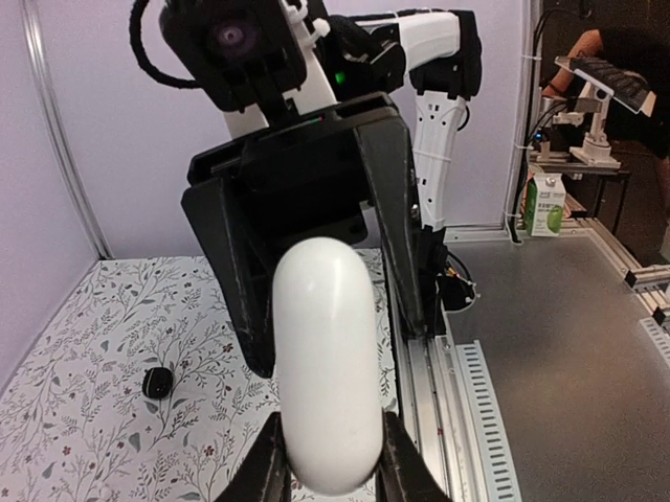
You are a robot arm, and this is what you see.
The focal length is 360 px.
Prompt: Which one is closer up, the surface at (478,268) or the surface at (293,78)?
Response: The surface at (293,78), by the look of it.

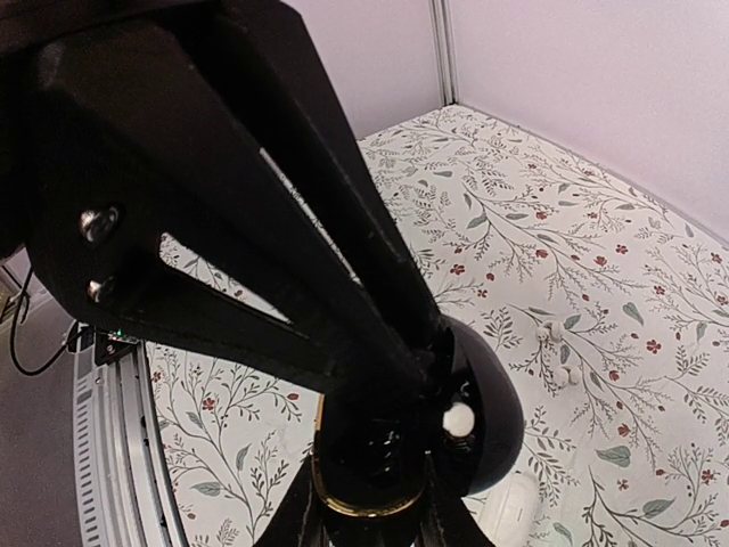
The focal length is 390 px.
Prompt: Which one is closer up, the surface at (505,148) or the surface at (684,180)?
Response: The surface at (684,180), by the look of it.

